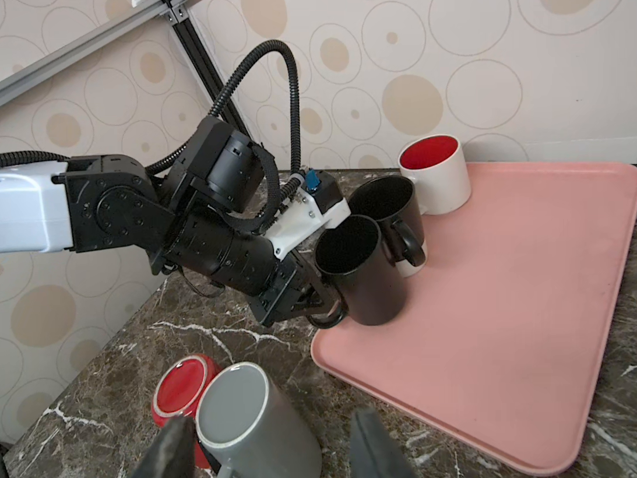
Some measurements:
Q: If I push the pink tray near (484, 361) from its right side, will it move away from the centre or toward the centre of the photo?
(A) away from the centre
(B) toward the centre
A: B
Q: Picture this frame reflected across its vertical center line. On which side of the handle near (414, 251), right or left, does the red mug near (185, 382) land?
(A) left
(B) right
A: B
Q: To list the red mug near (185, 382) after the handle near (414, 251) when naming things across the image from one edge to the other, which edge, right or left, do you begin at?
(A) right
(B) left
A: A
